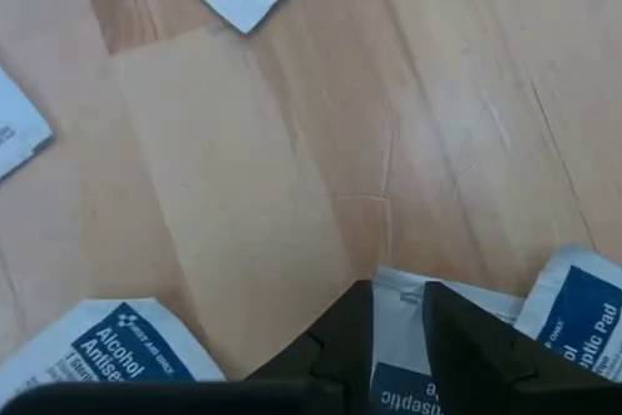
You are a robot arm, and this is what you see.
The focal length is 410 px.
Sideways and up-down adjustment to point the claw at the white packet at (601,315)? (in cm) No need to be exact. 5 centimetres to the right / 1 centimetre down
